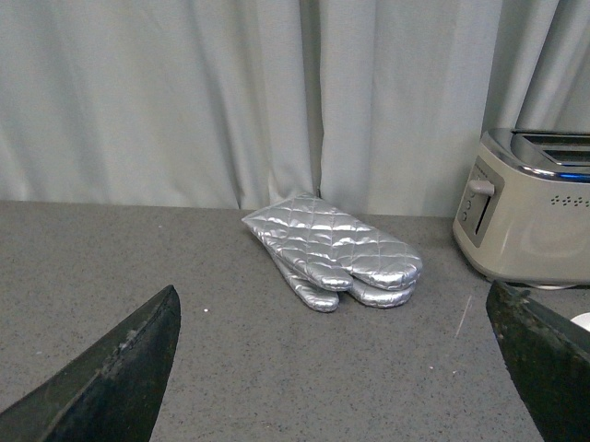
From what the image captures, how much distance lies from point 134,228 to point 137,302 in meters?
0.190

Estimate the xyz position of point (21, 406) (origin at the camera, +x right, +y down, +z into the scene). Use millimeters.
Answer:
(-45, 30, 61)

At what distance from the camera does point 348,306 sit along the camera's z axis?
0.493m

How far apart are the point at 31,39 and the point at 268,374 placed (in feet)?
1.955

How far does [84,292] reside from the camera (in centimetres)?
49.8

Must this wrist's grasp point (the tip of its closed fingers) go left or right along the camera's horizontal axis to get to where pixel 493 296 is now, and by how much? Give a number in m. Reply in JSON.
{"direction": "right", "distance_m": 0.042}

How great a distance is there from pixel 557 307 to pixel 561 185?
181mm

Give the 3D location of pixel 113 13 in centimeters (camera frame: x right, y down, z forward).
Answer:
(-26.1, -30.8, 52.6)

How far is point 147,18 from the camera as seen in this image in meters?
0.526

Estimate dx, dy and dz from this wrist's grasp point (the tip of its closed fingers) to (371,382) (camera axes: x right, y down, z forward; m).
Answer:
(0.072, 0.149, 0.291)

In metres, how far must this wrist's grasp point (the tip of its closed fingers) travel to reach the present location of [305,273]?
0.386

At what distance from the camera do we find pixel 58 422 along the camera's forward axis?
0.189 ft

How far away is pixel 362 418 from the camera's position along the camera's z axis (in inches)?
14.11

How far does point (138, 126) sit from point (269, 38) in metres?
0.269

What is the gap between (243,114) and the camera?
0.614 metres

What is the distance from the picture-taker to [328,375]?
399mm

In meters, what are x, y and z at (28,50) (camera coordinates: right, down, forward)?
(-0.407, -0.270, 0.557)

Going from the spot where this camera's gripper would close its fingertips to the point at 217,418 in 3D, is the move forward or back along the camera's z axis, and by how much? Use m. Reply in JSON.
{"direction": "forward", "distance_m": 0.253}

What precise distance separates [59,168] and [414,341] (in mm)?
660

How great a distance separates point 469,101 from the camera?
563 millimetres

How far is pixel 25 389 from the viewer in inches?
14.77

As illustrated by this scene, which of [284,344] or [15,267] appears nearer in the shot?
[284,344]

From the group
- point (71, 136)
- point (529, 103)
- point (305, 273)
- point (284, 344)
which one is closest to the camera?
point (284, 344)

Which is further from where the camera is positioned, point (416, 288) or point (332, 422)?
point (416, 288)

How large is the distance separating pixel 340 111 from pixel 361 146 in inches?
2.86

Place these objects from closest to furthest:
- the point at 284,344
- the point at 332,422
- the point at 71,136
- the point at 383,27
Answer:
the point at 332,422 → the point at 284,344 → the point at 383,27 → the point at 71,136

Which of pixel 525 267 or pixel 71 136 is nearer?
pixel 525 267
